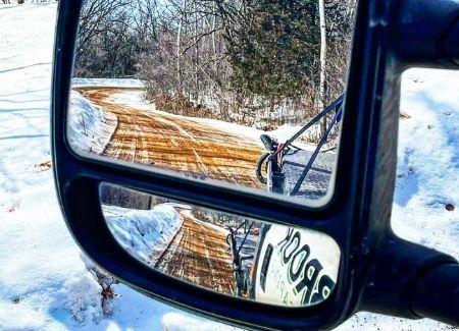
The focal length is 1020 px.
What's the real length of the mirror glass at (x=222, y=249), longest dimension? Answer in cm.
17.5 centimeters

depth of the mirror glass at (x=222, y=249)
Answer in cm.
77.4 centimeters

